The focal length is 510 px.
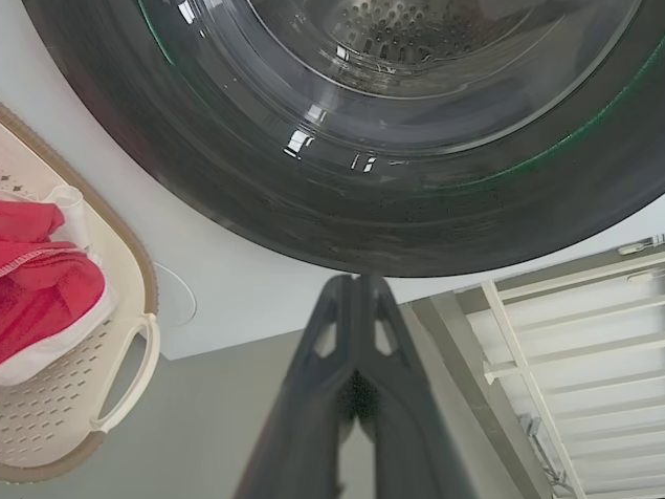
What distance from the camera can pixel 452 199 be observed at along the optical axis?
434 millimetres

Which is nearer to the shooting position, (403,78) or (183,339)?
(403,78)

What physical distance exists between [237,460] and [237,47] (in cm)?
62.2

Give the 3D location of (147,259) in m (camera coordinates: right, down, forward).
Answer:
(-0.186, 0.009, 0.523)

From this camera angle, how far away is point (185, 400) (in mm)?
724

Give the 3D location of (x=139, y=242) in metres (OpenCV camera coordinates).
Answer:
(-0.194, -0.007, 0.522)

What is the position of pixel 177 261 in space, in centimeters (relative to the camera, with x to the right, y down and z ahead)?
(-15.9, 1.2, 53.5)

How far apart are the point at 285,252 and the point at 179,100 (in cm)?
15.2

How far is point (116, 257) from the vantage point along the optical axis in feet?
1.650

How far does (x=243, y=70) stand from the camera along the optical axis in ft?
1.375

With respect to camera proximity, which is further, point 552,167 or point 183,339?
point 183,339

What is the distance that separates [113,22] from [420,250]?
297mm

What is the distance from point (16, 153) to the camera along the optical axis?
0.446m

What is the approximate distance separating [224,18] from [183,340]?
0.363 meters

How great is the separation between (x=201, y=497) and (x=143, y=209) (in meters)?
0.441

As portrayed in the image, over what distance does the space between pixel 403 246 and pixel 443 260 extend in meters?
0.036

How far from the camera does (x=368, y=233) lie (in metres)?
0.447

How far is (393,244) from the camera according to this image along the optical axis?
0.444 meters

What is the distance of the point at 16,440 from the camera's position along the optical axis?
1.451 feet

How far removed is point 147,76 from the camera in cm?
40.0
